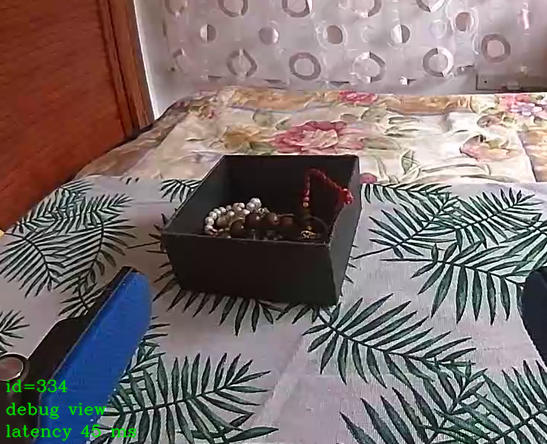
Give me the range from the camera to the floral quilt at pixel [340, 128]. Approx. 1.295 m
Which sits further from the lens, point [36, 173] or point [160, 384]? Point [36, 173]
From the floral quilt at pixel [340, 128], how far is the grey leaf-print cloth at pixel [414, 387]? Approx. 1.114 m
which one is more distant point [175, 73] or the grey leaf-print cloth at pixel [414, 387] Point [175, 73]
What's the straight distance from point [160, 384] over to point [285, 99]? Approx. 1.345 m
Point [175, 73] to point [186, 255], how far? Approx. 2.231 m
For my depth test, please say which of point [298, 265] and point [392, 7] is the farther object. Point [392, 7]
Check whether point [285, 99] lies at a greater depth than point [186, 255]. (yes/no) Yes
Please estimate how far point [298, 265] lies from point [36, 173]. Approx. 1.041 m
